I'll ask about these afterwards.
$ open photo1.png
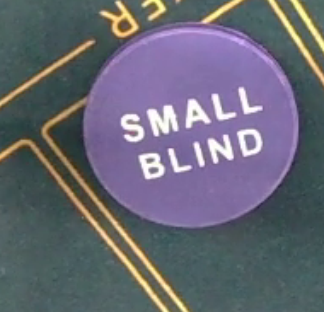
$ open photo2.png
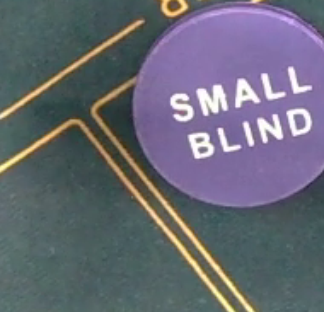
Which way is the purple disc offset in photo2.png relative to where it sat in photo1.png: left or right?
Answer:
right
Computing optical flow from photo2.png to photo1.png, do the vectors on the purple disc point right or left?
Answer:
left
